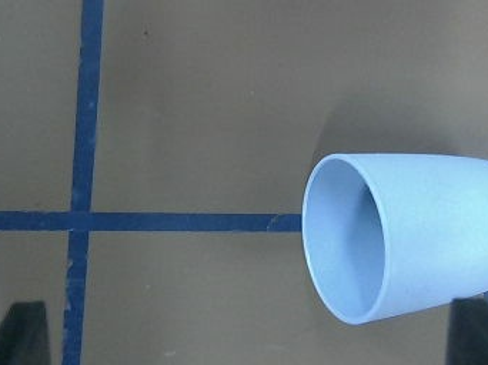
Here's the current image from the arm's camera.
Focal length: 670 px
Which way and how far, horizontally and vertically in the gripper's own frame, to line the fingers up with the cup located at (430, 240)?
Move the gripper 8.5 cm to the right and 2.3 cm down.
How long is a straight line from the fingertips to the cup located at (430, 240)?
About 15.6 cm from the cup located at (430, 240).
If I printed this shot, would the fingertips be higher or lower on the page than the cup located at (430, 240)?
In the shot, the fingertips appear lower than the cup located at (430, 240).
